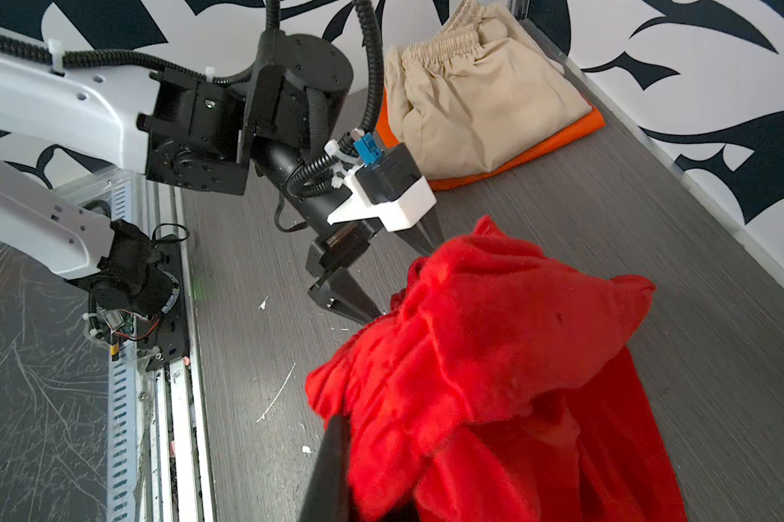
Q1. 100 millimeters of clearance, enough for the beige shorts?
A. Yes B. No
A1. B

